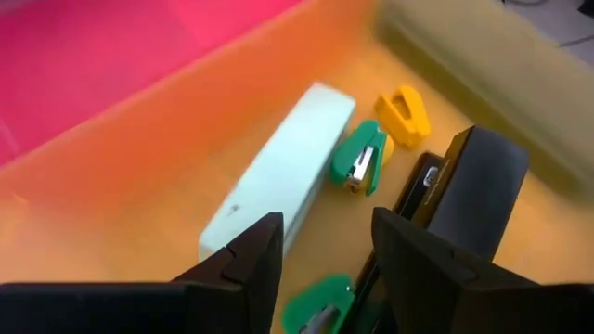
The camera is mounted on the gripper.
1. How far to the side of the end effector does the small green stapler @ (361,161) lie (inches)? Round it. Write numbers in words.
Right by one inch.
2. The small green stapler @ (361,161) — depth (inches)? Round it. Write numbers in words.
Six inches.
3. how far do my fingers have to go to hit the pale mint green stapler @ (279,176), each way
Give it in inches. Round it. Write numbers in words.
Left by one inch, then up by zero inches, then forward by one inch.
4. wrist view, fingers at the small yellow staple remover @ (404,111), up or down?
Up.
